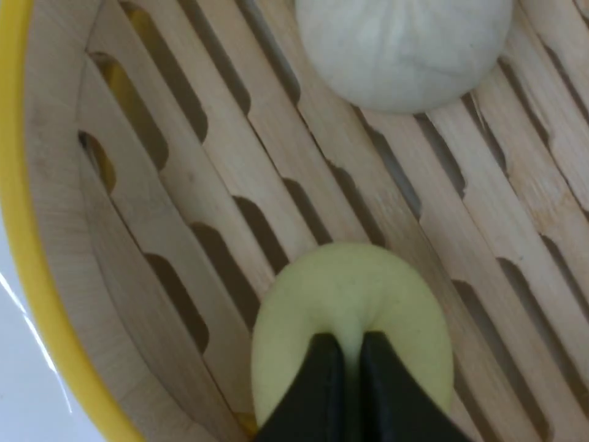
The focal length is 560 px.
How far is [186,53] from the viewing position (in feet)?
0.522

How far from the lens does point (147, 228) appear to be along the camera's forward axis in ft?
0.514

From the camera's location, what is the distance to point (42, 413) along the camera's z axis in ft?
0.580

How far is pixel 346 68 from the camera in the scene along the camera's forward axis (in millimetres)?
136

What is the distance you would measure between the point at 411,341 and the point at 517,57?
0.092 metres

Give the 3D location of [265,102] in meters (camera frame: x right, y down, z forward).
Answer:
(-0.008, -0.034, 0.160)

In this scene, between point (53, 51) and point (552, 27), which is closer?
point (53, 51)

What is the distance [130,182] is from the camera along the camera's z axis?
0.157 metres

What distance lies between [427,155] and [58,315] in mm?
105

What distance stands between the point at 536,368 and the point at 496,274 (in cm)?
2.9

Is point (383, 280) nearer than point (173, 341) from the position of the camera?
Yes

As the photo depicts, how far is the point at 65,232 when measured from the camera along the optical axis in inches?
5.45

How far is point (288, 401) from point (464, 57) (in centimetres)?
9.7

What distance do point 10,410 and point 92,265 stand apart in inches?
2.62

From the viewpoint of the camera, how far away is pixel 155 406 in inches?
5.48

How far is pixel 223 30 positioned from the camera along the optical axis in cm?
16.0

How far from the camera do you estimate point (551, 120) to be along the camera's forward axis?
16.1 cm

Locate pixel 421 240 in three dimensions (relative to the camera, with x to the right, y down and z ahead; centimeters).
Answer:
(3.7, 0.6, 15.9)

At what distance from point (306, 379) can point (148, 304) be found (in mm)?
73

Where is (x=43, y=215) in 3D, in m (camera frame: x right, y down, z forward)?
(-0.057, -0.001, 0.131)
